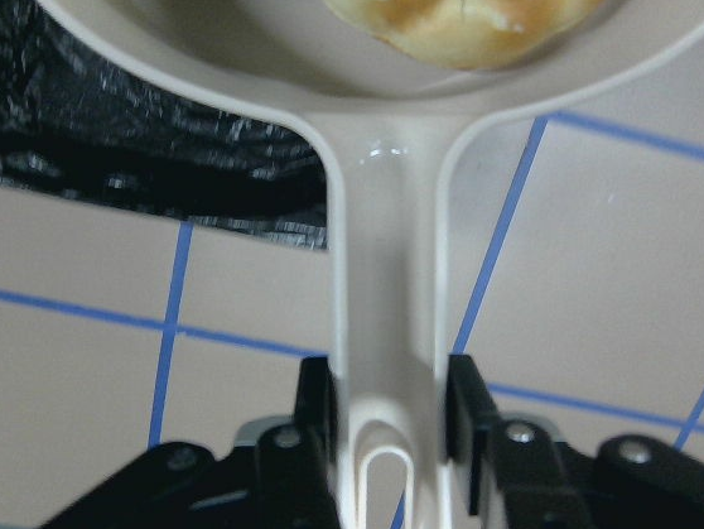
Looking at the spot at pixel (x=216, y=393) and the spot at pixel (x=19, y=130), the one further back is the spot at pixel (x=216, y=393).
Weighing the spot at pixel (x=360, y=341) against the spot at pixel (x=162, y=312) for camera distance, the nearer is the spot at pixel (x=360, y=341).
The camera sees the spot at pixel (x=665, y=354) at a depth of 51 cm.
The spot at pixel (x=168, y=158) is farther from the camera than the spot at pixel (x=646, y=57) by 26 cm.
